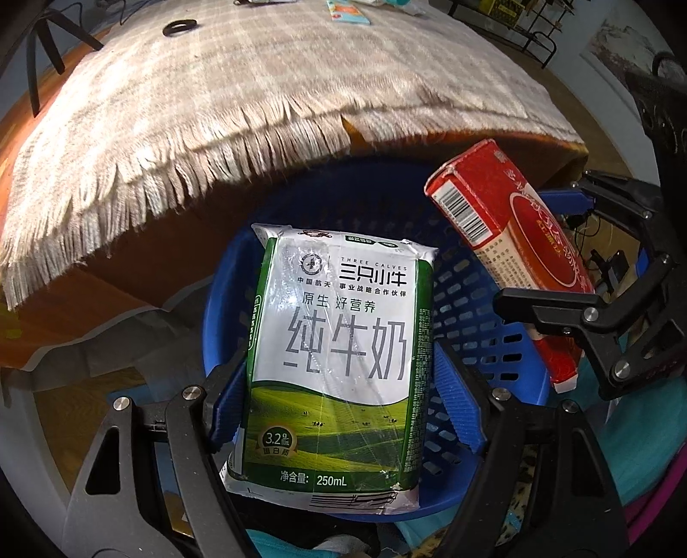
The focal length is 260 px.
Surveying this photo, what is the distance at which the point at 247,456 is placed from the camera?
0.078 m

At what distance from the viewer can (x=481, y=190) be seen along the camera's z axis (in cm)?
10.5

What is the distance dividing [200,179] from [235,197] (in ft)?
0.084

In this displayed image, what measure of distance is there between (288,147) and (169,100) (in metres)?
0.090

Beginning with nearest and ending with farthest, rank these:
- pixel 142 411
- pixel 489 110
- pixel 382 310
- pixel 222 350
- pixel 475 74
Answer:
pixel 142 411 → pixel 382 310 → pixel 222 350 → pixel 489 110 → pixel 475 74

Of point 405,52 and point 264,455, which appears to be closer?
point 264,455

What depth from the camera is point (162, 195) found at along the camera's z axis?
94 mm

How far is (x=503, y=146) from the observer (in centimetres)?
17.4

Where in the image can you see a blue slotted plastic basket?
(472, 309)

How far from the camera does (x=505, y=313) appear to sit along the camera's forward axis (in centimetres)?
10.7

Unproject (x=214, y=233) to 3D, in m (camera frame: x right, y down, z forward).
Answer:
(-0.086, -0.026, 0.160)

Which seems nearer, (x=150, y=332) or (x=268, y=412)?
(x=268, y=412)

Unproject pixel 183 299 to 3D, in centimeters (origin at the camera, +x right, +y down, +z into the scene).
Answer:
(-18.0, 3.0, 25.6)

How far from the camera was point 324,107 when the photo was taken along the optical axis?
4.70 inches

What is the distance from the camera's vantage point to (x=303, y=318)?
0.101m

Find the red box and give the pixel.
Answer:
[515,240]

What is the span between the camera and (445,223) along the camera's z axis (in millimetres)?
228

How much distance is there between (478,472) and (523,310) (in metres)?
0.077

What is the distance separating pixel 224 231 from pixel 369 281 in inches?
4.39
